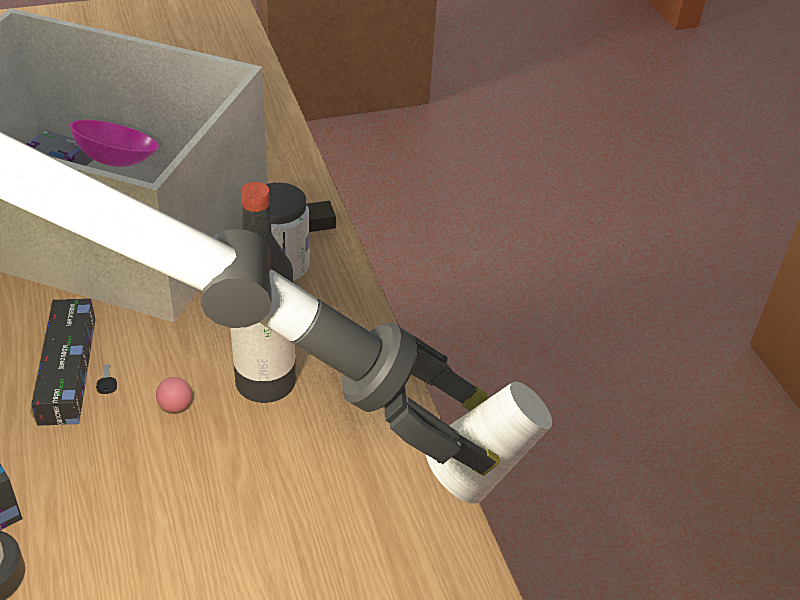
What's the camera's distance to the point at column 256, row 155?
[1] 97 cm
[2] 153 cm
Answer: 2
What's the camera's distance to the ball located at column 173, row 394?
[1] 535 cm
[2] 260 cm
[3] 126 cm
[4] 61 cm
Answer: 3
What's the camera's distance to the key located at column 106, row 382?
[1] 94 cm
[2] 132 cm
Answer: 2
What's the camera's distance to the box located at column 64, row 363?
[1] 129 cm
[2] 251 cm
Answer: 1
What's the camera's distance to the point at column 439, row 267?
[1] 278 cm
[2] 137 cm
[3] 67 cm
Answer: 1
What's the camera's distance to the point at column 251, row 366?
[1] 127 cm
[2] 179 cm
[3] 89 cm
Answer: 1
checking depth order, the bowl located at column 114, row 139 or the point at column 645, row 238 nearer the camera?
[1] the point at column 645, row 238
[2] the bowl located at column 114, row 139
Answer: 2
